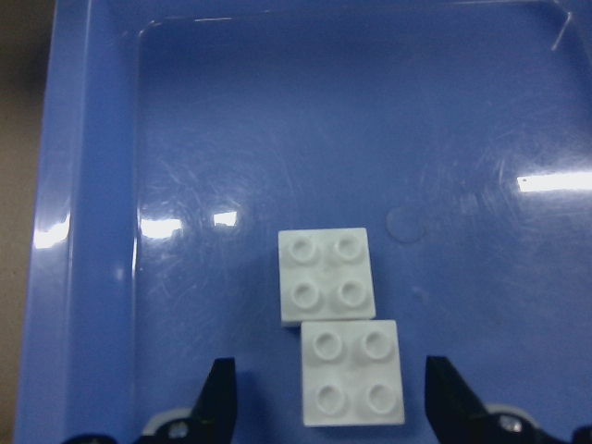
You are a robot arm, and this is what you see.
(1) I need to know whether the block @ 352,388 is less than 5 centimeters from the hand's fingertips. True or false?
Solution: True.
